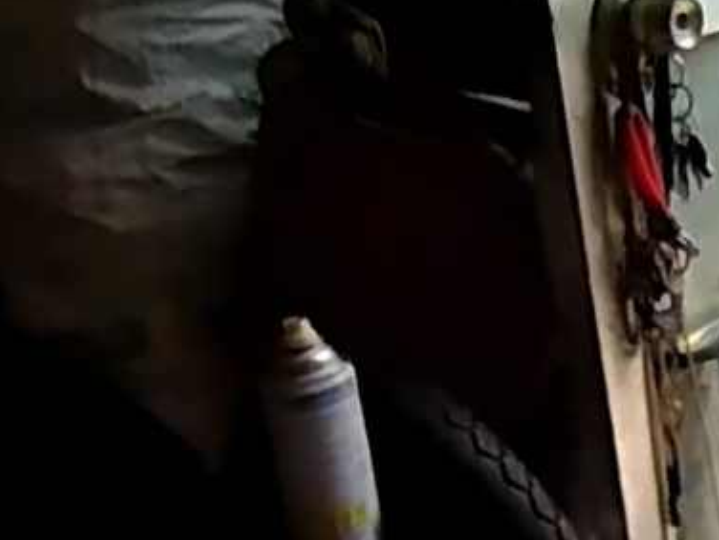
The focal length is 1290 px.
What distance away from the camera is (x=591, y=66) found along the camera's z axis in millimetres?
981

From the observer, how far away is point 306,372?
35.17 inches

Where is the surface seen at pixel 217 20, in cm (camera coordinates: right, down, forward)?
(-14.8, -26.5, 140.0)

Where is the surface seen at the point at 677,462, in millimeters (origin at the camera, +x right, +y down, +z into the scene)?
(269, 164, 1073)

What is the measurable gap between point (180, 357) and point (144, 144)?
0.217 metres

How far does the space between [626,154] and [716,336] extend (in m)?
0.195

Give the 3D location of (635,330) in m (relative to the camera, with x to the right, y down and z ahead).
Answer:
(0.223, 0.049, 1.029)

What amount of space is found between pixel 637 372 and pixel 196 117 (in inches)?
22.34

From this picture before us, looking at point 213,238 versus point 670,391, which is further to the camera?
point 213,238

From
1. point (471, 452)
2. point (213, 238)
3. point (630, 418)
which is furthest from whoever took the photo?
point (213, 238)

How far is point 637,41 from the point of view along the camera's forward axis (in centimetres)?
96.1

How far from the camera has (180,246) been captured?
1.347 metres

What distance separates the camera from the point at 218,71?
141.7 centimetres

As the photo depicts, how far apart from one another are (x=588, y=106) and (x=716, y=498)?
15.51 inches

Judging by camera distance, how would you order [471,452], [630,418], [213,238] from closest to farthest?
[471,452] < [630,418] < [213,238]

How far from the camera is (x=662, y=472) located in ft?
3.492

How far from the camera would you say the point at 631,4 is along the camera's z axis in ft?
3.201

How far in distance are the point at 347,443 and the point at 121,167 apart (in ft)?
1.780

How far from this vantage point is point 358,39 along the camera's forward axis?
116.1cm

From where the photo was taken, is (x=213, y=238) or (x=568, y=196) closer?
(x=568, y=196)

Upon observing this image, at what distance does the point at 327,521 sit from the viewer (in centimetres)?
90.0

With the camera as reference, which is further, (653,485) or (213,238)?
(213,238)

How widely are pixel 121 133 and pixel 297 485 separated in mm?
547
